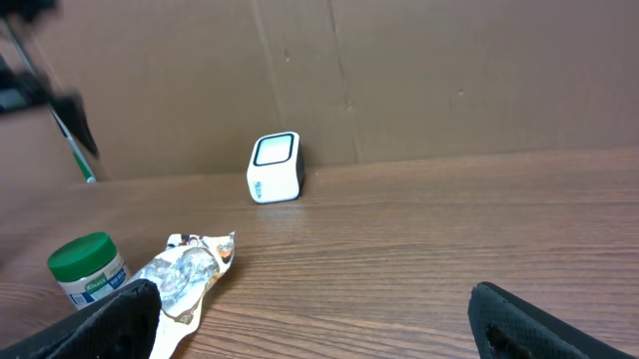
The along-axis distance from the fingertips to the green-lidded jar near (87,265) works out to 21.9 cm.
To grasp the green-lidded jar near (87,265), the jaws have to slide left.
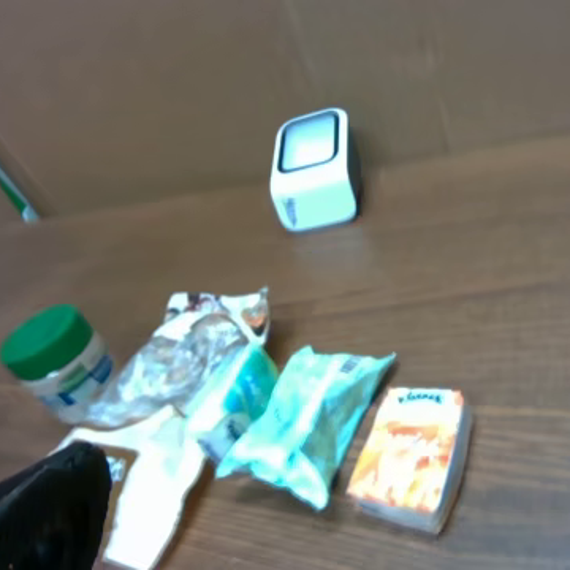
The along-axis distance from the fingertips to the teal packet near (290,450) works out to 15.7 cm.
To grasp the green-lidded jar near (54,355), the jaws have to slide left.
